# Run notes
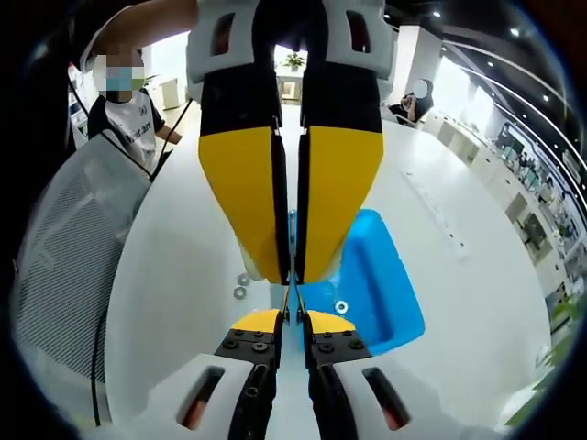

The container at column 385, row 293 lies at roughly 8.1 inches from the camera.
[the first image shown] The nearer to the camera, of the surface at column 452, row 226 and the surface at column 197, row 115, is the surface at column 452, row 226.
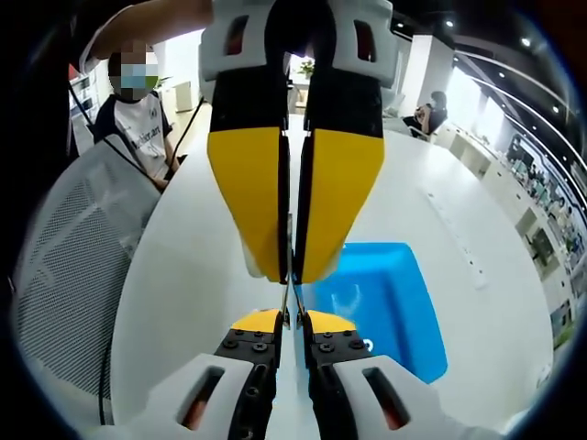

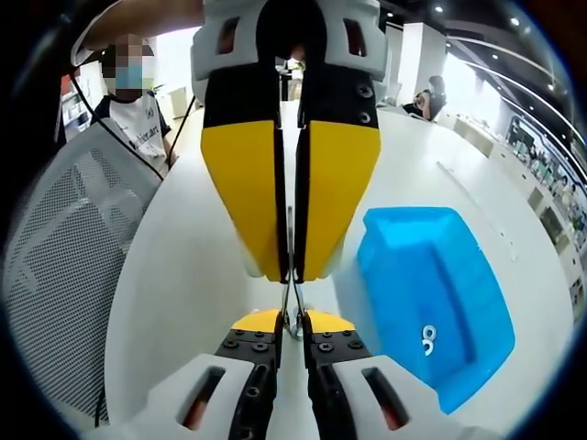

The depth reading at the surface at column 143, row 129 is 19.7 inches.
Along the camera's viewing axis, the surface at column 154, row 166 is 22.5 inches out.
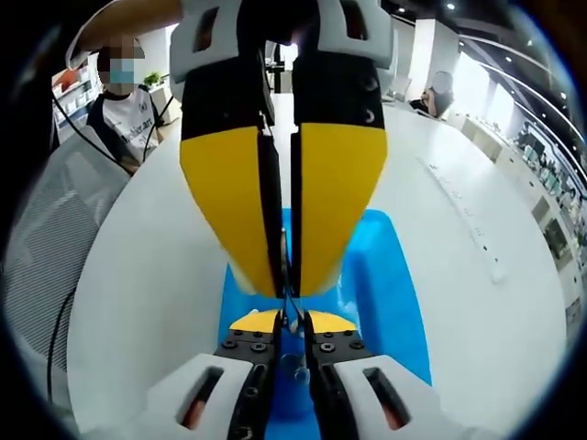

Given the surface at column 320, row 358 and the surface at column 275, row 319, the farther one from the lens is the surface at column 275, row 319.
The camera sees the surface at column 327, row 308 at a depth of 5.8 inches.
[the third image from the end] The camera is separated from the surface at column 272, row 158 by 2.0 inches.
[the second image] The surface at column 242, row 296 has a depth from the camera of 8.0 inches.
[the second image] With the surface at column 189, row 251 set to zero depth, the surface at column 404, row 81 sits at 93.0 inches.
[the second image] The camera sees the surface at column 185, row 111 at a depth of 113.6 inches.
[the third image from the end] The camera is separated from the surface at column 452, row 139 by 75.6 inches.
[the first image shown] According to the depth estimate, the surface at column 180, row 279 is 7.9 inches from the camera.
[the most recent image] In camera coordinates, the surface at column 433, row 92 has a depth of 47.4 inches.
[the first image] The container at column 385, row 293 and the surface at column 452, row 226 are 10.8 inches apart.
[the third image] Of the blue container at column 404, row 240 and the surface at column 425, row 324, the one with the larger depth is the blue container at column 404, row 240.
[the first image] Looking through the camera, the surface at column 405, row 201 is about 13.8 inches away.
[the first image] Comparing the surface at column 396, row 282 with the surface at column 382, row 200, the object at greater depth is the surface at column 382, row 200.
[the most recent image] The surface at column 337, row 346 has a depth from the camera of 2.7 inches.
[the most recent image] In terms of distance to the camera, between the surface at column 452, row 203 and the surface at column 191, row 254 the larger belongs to the surface at column 452, row 203.
